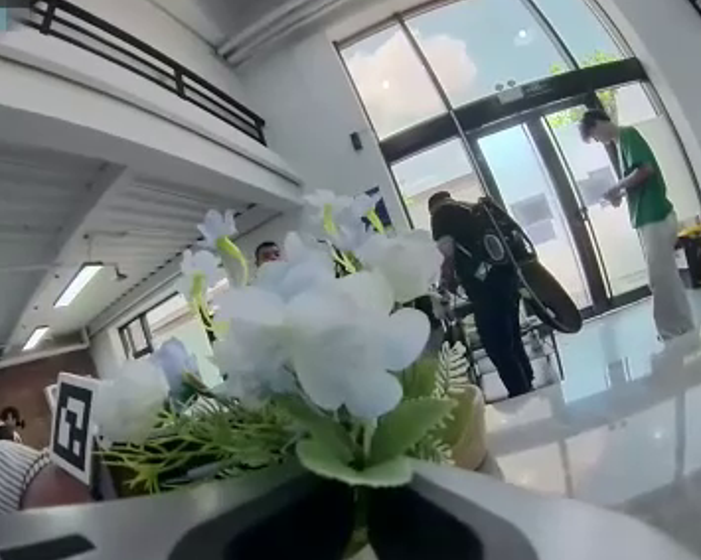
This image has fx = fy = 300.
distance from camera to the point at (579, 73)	2.8 m
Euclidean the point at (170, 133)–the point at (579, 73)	4.5 m
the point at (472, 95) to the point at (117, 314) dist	7.0 m
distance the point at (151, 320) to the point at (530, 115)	6.9 m
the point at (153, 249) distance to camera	3.8 m
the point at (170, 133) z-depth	2.0 m
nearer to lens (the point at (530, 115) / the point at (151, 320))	the point at (530, 115)
